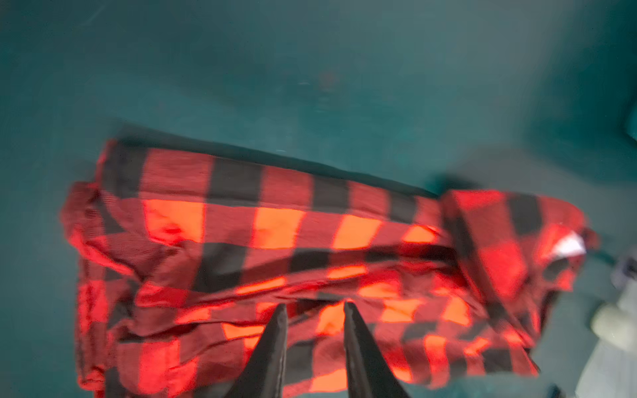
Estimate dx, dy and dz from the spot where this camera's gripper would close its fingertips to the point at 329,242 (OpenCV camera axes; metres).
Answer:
(0.015, -0.005, 0.123)

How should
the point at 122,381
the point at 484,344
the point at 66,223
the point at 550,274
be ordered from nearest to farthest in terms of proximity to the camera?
the point at 66,223
the point at 122,381
the point at 550,274
the point at 484,344

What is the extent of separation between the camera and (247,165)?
7.20 inches

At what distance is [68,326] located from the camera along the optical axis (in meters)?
0.182

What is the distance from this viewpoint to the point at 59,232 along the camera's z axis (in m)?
0.166

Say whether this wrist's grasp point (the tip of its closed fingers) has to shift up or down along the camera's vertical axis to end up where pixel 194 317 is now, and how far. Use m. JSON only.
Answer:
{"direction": "down", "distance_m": 0.052}

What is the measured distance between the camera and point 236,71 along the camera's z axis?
0.173 metres

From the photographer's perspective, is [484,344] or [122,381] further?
[484,344]

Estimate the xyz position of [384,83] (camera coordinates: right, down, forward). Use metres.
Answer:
(0.065, -0.096, 0.209)

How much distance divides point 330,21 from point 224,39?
86 millimetres

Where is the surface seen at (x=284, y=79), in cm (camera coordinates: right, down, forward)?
(-2.6, -8.8, 18.4)

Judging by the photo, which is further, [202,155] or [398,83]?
[398,83]

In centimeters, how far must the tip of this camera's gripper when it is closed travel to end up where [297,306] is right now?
14.0

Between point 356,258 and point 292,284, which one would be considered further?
point 356,258

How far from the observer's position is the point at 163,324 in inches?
7.08

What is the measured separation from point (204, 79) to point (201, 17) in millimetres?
39

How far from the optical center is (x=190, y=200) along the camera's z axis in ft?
0.554

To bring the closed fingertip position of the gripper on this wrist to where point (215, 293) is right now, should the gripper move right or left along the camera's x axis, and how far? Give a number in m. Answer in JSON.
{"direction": "left", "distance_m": 0.081}

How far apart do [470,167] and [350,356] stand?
0.843ft

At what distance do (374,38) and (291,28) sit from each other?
0.245ft

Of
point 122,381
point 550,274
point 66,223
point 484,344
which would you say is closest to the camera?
point 66,223

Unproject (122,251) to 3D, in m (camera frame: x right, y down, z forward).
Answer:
(-0.148, 0.042, 0.171)

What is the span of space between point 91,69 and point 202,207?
0.364ft

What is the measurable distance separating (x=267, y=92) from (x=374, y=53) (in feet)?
0.334

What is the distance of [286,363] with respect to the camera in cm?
22.0

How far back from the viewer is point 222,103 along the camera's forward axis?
176mm

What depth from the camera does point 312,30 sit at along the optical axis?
7.17 inches
